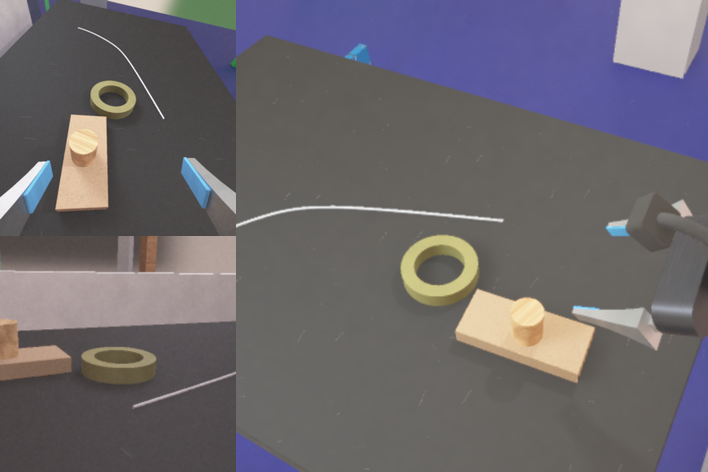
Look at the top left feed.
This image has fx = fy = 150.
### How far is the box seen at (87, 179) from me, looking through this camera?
Around 23.9 centimetres

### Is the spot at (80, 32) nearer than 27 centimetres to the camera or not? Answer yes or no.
No

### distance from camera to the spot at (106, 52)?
Around 53.9 centimetres

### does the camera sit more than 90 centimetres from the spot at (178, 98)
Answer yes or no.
No

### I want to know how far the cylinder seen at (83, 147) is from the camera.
Around 21.7 centimetres

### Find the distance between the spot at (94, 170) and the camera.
Around 24.9 centimetres

